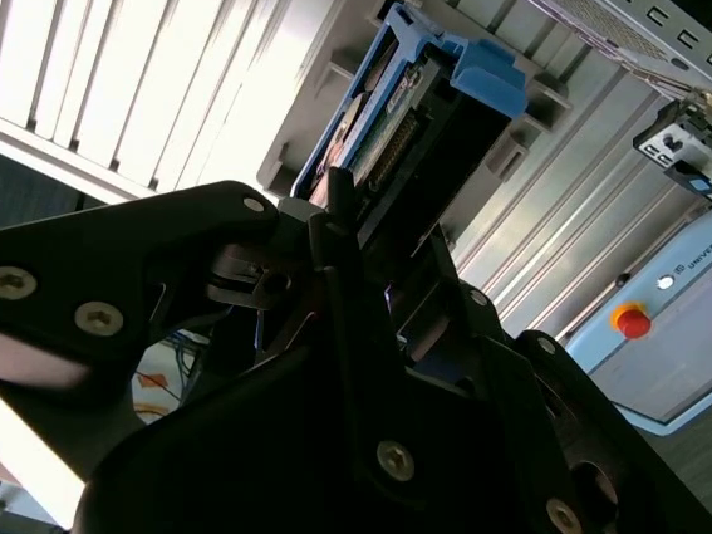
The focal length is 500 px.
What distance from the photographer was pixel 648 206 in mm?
498

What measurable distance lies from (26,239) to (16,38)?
448 mm

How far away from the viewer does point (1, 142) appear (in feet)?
1.489

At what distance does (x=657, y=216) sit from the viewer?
50.4 centimetres

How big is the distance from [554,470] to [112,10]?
0.463 metres

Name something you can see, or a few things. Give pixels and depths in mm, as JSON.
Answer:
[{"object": "red emergency-stop button", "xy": [629, 322], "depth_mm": 506}, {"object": "teach pendant", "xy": [682, 348], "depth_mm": 563}]

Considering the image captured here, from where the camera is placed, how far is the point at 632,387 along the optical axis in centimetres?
59.2

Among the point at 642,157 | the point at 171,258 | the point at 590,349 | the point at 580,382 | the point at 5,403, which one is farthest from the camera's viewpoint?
the point at 590,349

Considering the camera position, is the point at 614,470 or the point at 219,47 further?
the point at 219,47

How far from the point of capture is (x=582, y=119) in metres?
0.451

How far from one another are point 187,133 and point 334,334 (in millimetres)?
422

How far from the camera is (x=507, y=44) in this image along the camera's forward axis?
0.415 m

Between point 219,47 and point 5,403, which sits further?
point 219,47

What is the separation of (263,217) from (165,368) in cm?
156.6

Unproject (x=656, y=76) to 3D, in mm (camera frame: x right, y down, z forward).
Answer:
(215, -137, 355)

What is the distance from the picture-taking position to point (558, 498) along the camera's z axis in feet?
0.249

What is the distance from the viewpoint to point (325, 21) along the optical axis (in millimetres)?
406

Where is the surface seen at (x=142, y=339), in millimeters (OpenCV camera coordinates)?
(-32, 11, 73)
